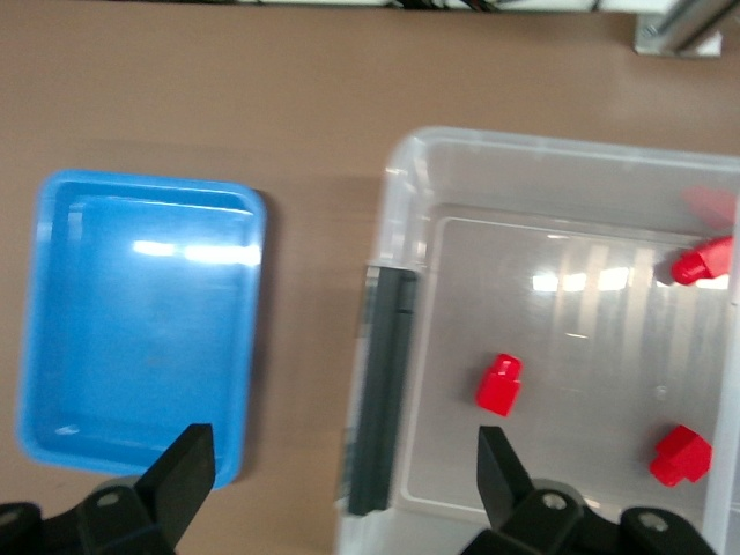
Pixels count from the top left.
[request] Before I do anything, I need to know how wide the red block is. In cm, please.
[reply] 3.6 cm
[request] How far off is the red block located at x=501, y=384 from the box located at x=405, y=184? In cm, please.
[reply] 23.2 cm
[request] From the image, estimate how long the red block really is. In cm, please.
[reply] 5.8 cm
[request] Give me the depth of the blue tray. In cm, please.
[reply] 51.6 cm
